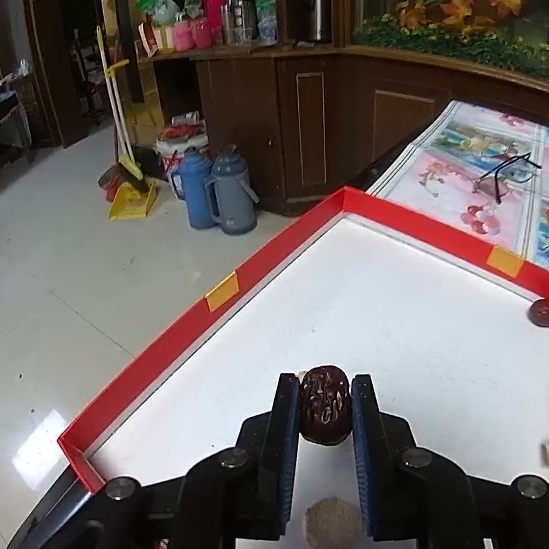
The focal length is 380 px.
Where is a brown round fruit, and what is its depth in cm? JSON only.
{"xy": [327, 405], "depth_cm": 10.8}
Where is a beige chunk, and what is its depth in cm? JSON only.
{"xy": [334, 524], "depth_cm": 13.2}
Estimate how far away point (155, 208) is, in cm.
180.2
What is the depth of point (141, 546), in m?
0.054
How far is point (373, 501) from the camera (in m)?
0.066
